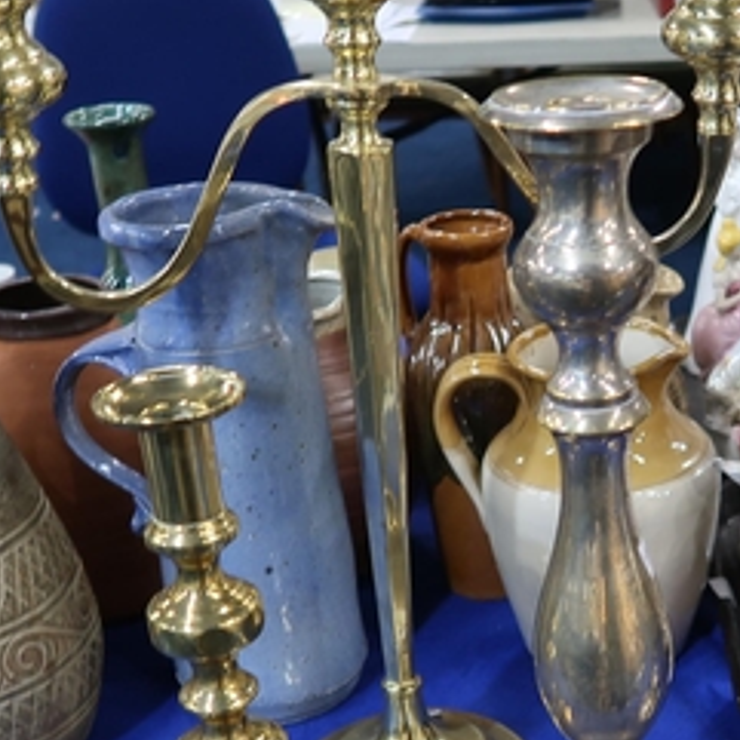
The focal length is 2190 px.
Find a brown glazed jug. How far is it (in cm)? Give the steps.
Pixel: (434, 351)
Edge pixels: (455, 210), (459, 594)
Size in the image = √((459 - 455)² + (594 - 210)²) = 384 px
Physical size ≈ 17.6 cm
Depth = focal length × physical size / size in the image = 2190 × 17.6 / 384 = 100.4 cm
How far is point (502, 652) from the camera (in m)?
1.025
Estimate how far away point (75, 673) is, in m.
0.916
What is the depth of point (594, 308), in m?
0.706
